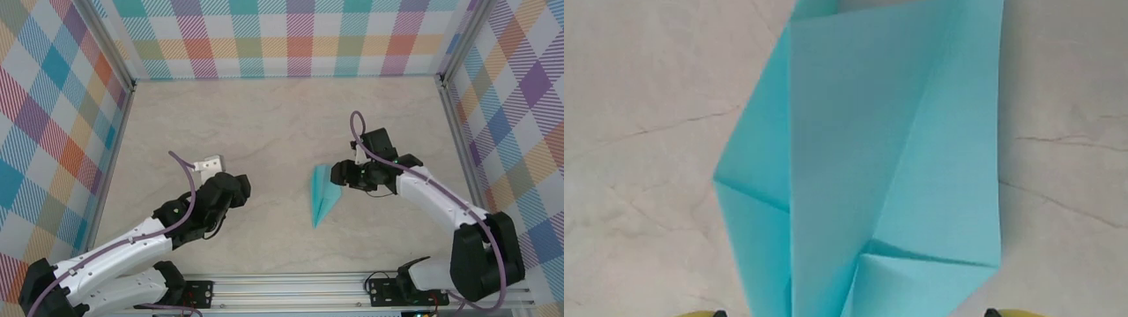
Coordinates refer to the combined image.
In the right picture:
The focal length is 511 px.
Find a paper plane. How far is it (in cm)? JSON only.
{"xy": [879, 206], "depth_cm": 19.7}
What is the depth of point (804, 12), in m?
0.195
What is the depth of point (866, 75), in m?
0.165
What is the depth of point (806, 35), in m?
0.143
